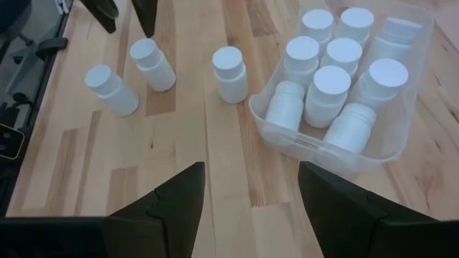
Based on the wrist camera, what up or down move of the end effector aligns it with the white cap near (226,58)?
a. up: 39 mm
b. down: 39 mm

a. up: 39 mm

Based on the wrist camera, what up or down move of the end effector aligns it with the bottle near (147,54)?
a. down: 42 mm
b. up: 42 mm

b. up: 42 mm

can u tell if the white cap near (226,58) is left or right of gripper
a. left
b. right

a. left

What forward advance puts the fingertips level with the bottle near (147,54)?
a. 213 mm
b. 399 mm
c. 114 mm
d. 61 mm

a. 213 mm

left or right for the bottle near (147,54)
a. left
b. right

a. left

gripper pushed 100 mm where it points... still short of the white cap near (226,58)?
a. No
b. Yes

b. Yes

